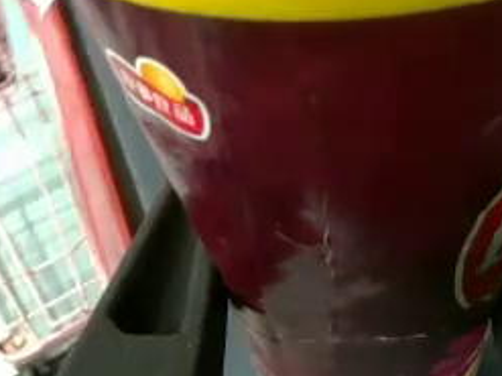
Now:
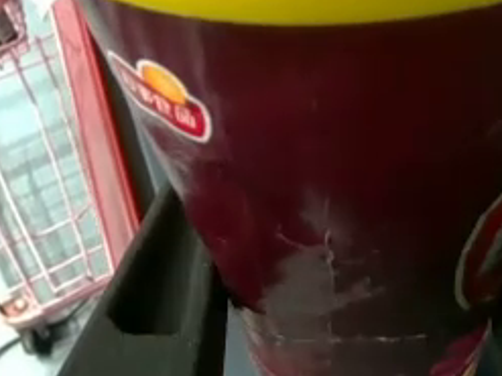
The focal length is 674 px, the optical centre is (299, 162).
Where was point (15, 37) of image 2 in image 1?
[4, 78]
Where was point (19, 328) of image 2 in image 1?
[18, 365]
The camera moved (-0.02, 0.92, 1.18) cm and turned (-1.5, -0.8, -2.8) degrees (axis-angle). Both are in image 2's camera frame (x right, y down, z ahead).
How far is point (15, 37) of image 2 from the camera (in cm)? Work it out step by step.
Same point in image 1: (4, 78)
Lens distortion: small
With the camera's turn undone = (4, 78) rotated by (1.5, 0.8, 2.8) degrees = (19, 47)
Disparity in y = 47 - 37 = 10 px
Pixels from centre = 47 - 162 = -115 px
Depth = (focal length × move down - pixels from centre × move ahead) / disparity = (674 × 0.92 - (-115) × 1.18) / 10 = (620.08 - (-135.7)) / 10 = 755.78 / 10 = 75.6 cm
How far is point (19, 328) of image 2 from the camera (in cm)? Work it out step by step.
Same point in image 1: (18, 365)
Lens distortion: small
With the camera's turn undone = (18, 365) rotated by (1.5, 0.8, 2.8) degrees = (22, 331)
Disparity in x = 22 - 19 = 3 px, too small to triangulate
Estimated depth ≈ 120.7 cm
